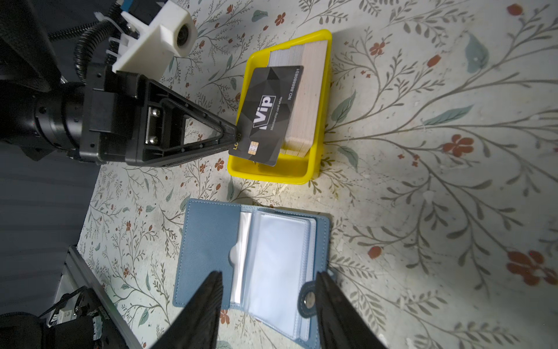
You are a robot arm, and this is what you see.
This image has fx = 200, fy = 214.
Operator: How far is the open blue card holder at pixel x=208, y=241 from where the picture was taken? Tell me briefly.
Robot: Roughly 19.9 centimetres.
Operator: Which is farther from the spot the photo was taken from, the surface at x=311, y=214 or the surface at x=209, y=54? Tell me briefly.
Robot: the surface at x=209, y=54
Operator: Report the depth value at the surface at x=348, y=149. Tell me briefly.
Robot: Around 18.0 centimetres.
Operator: Give the depth of the surface at x=353, y=66 relative to the camera. Tell me briefly.
Robot: Its depth is about 19.2 centimetres.
Operator: The surface at x=275, y=42 vs the surface at x=369, y=124: is the first one nearer the camera?
Robot: No
Operator: In three-dimensional space, how far apart are the surface at x=369, y=124 and the open blue card holder at pixel x=208, y=241? Tell me briefly.
Robot: Best guess: 18.6 centimetres.
